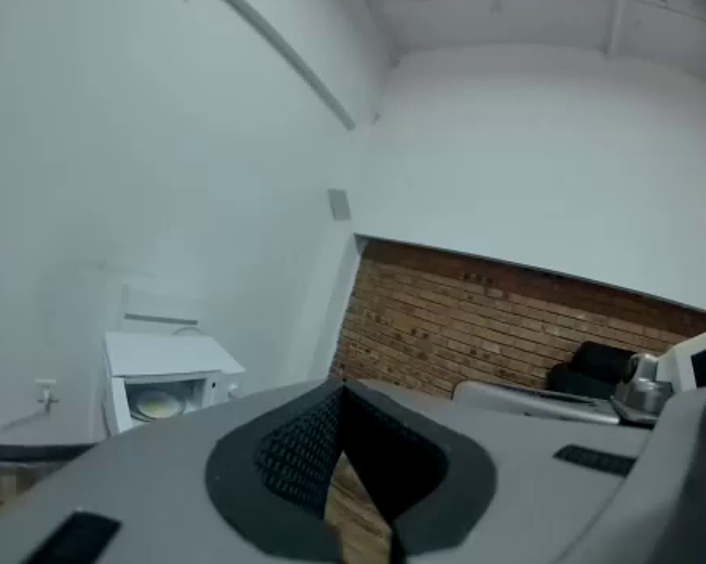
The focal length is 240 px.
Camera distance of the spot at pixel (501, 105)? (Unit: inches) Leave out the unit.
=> 46.3
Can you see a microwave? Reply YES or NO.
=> YES.
